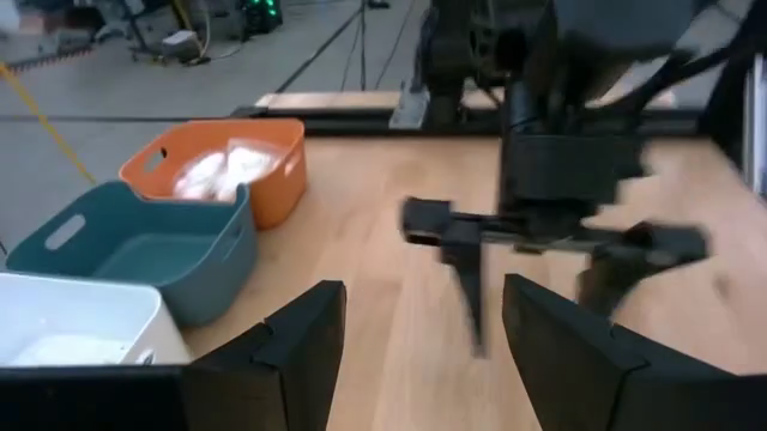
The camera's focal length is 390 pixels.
- Alignment to the white bin at (76, 322), two components please: lateral and vertical.
A. 298 millimeters to the right and 156 millimeters up B. 298 millimeters to the left and 156 millimeters up C. 298 millimeters to the left and 156 millimeters down D. 298 millimeters to the right and 156 millimeters down
- C
- Side offset from my fingertips to the teal plastic bin at (169, 244)?
A. 268 millimeters to the right B. 268 millimeters to the left
- B
- Ignoring left-right and up-down, how far ahead of the fingers along the tool axis is the teal plastic bin at (169, 244)?
A. 136 millimeters B. 209 millimeters C. 322 millimeters
- C
- How far should the end effector advance along its axis to be level with the white bin at (76, 322)?
A. 294 millimeters B. 424 millimeters C. 141 millimeters D. 204 millimeters
- D
